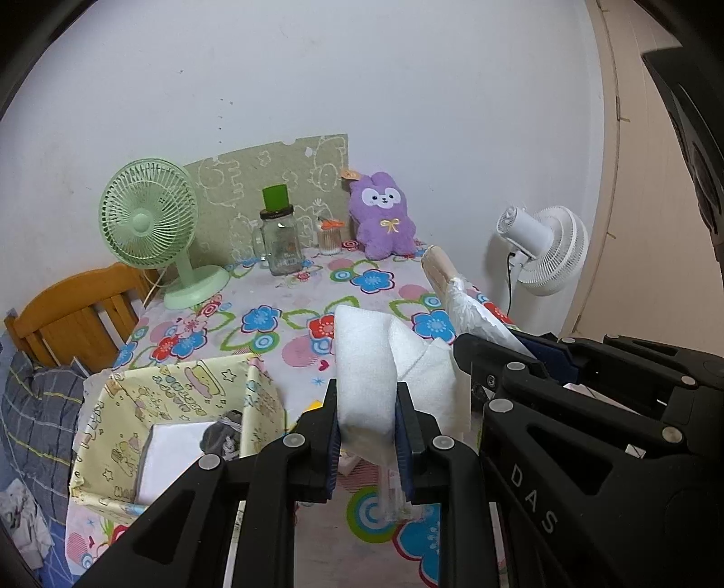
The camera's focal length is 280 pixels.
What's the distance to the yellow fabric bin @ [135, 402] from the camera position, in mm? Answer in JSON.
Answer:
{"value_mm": 233}
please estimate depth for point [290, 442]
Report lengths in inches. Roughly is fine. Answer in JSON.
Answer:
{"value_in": 3}
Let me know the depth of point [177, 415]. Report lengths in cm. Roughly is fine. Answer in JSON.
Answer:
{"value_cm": 25}
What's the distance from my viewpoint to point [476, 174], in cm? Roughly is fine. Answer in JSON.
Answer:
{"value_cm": 70}
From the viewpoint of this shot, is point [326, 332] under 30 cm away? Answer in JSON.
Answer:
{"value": false}
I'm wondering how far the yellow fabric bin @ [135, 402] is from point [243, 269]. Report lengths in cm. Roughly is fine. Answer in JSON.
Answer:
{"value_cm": 45}
